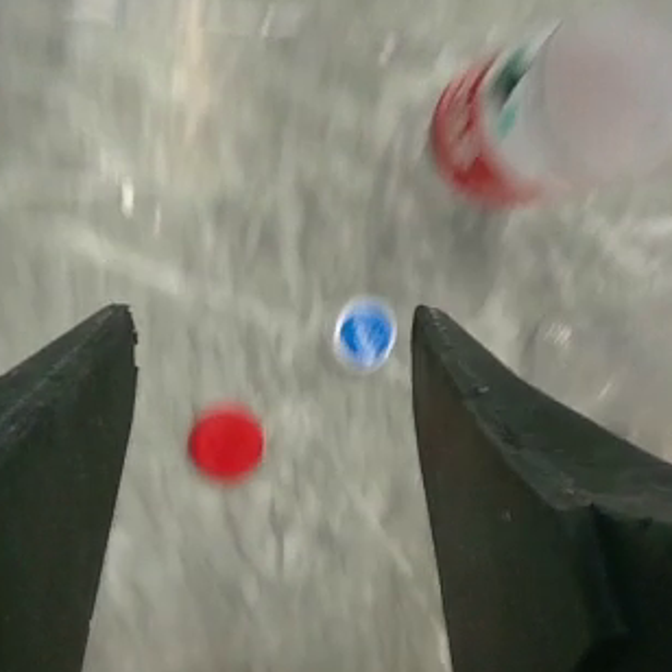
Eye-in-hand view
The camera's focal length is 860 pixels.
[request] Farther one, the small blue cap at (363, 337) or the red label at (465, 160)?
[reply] small blue cap
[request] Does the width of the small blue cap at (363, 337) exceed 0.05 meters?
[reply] Nope
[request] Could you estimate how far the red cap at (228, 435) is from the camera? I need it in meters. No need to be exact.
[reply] 0.37
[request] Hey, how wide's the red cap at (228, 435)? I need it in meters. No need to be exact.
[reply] 0.03
